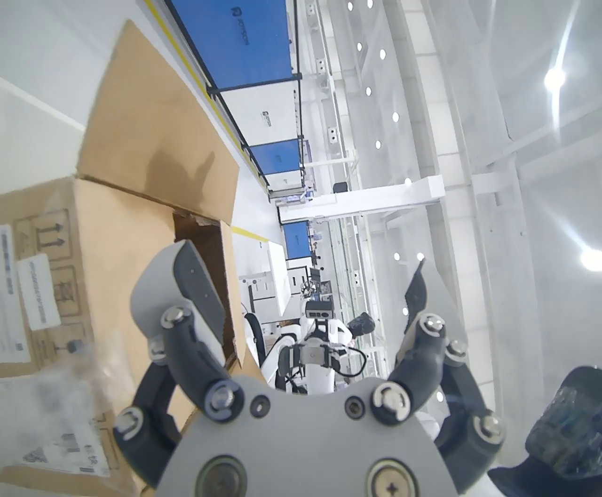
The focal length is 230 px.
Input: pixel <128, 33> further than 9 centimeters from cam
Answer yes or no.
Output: yes
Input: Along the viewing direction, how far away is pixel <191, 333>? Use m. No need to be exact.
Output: 0.07
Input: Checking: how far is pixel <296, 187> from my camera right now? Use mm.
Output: 6069
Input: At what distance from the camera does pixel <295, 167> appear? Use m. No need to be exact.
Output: 4.92
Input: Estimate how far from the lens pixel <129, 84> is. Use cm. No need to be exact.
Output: 16
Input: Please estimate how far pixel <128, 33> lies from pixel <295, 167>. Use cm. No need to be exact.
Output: 504
